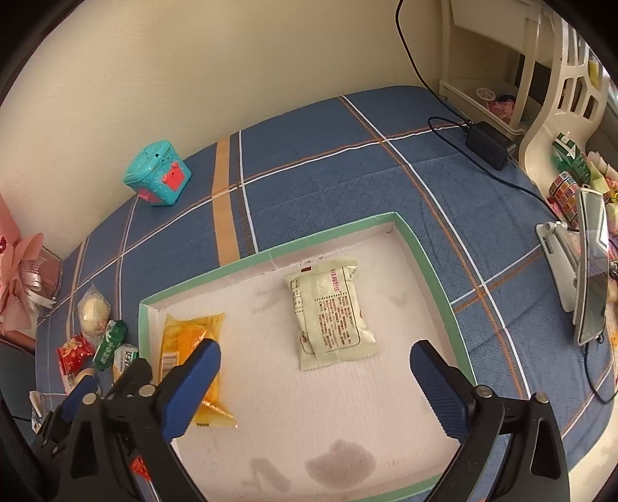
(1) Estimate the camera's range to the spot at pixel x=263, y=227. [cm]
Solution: 25.4 centimetres
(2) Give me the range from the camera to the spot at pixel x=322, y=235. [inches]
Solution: 8.3 inches
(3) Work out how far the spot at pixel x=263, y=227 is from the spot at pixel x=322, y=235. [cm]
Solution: 7.9 centimetres
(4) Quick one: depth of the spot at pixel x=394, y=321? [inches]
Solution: 7.5 inches
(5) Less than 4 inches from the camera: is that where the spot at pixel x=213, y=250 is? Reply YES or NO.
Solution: NO
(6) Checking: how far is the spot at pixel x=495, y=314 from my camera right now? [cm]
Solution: 17.2 centimetres
